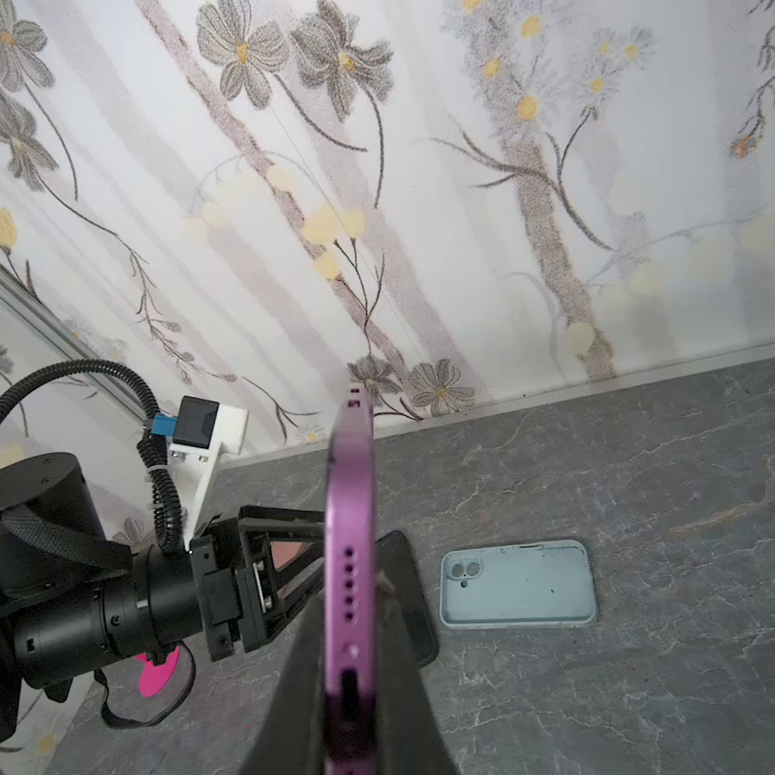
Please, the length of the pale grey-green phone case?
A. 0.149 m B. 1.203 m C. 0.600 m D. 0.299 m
A. 0.149 m
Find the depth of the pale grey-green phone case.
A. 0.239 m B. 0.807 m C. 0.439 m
C. 0.439 m
